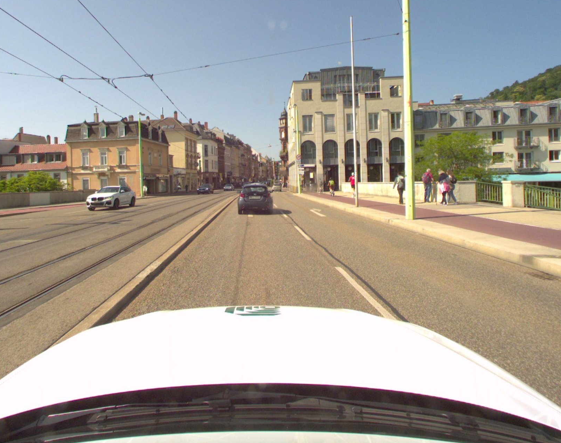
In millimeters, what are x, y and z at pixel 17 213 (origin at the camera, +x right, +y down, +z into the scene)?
(-16789, -464, 20039)

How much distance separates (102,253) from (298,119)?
39561 mm

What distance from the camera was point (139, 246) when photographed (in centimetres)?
800

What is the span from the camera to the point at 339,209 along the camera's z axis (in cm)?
1909

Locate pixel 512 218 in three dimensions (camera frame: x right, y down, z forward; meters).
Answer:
(7.14, -0.16, 11.43)

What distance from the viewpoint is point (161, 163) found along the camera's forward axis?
52587 millimetres

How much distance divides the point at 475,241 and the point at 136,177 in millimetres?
44921

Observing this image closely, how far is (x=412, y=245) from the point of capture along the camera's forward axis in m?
8.48

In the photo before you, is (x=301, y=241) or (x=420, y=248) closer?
(x=420, y=248)

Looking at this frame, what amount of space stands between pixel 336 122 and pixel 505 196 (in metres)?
30.7

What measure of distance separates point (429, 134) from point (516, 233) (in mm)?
40636

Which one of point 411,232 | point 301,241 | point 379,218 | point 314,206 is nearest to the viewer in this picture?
point 301,241

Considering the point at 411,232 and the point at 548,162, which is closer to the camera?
the point at 411,232

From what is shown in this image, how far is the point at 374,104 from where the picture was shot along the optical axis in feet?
143

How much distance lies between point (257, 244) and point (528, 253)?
531 centimetres

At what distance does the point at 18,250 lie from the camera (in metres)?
7.63

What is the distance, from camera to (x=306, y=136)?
4395cm

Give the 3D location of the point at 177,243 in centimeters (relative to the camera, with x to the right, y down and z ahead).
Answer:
(-251, 50, 809)

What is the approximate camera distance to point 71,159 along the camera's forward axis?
148ft

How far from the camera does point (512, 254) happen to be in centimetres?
694

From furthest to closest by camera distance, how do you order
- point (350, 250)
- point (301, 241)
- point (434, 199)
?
1. point (434, 199)
2. point (301, 241)
3. point (350, 250)

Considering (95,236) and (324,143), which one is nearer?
(95,236)

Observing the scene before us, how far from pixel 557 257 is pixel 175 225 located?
10164mm
